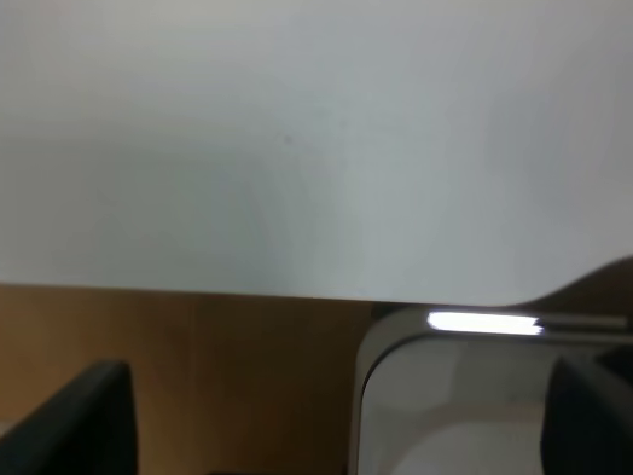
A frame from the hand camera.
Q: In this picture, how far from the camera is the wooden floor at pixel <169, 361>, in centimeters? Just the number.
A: 30.1
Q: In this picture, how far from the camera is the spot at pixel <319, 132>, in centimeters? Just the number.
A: 28.2
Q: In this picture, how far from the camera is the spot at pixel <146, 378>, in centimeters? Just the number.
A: 30.2
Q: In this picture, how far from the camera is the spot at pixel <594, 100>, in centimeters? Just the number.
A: 27.4
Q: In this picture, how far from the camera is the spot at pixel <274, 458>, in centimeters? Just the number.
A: 30.4
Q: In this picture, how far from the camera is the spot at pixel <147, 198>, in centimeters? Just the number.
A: 29.1
